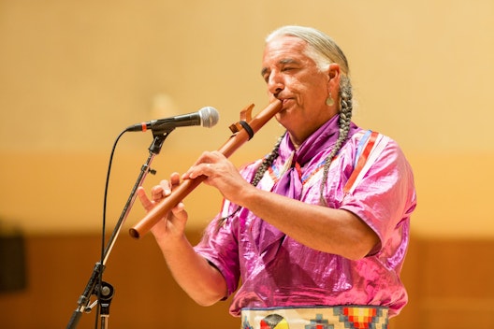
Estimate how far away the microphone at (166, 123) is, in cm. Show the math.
Opposite edges: (127, 127), (219, 119)
True size parallel to the image plane ≈ 20.8 cm
Size in the image = sqrt((219 - 127)^2 + (127 - 119)^2) = 92 px
Focal length ≈ 3170 px
Depth = focal length * true size / size in the image = 3170 * 20.8 / 92 = 716.7 cm
